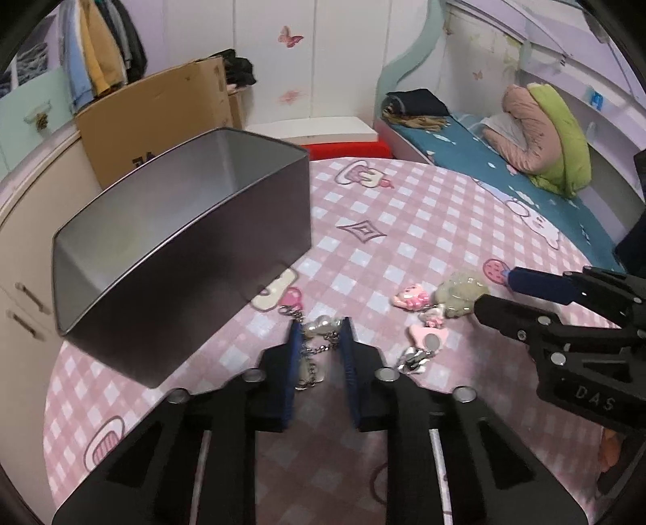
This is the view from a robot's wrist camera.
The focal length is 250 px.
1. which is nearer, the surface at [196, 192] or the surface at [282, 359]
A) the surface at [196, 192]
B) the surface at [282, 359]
B
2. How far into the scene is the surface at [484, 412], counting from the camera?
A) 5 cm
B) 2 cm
A
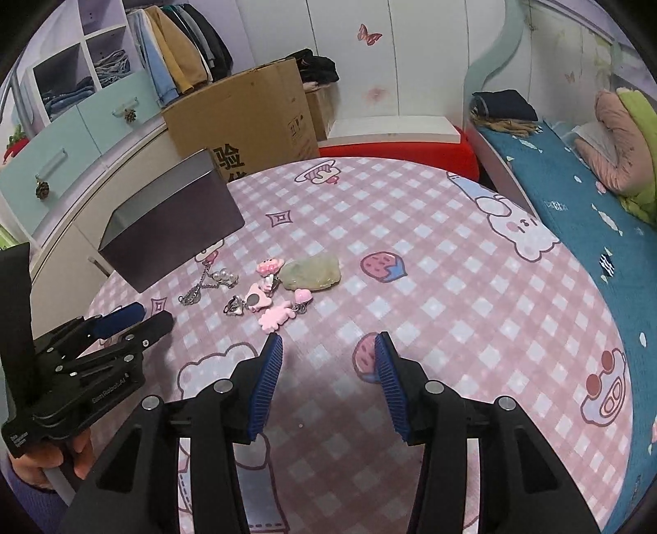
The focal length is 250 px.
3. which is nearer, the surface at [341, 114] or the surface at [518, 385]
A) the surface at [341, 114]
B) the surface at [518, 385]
B
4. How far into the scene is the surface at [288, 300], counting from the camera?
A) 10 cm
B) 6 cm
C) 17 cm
C
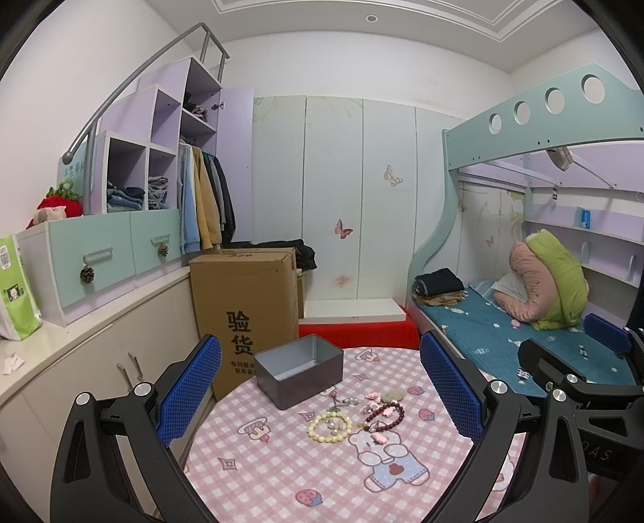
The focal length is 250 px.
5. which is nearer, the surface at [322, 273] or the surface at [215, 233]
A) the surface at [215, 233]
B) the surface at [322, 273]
A
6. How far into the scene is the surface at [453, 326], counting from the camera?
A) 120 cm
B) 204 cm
A
